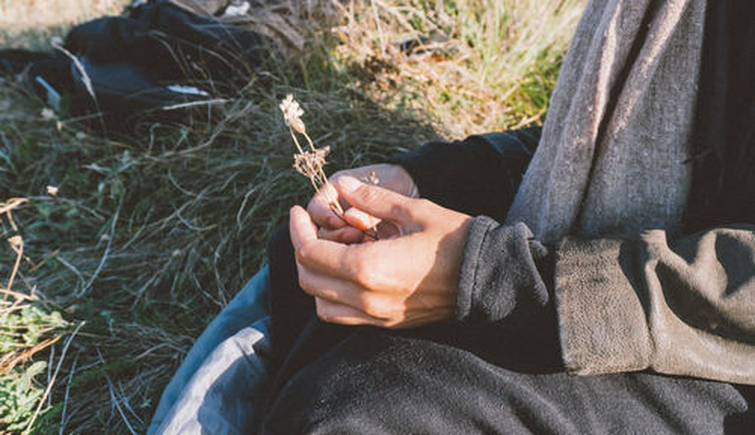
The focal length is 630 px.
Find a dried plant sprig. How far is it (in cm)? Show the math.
Position in the image: (310, 156)
Opposite edges: (286, 95), (342, 218)
Apparent span = sqrt((342 - 286)**2 + (218 - 95)**2) = 135 px
True span ~ 9.0 cm
Depth = focal length * true span / apparent span = 630 * 9.0 / 135 = 42.0 cm
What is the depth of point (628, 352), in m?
0.366
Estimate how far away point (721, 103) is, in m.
0.439
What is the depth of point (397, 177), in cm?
56.1
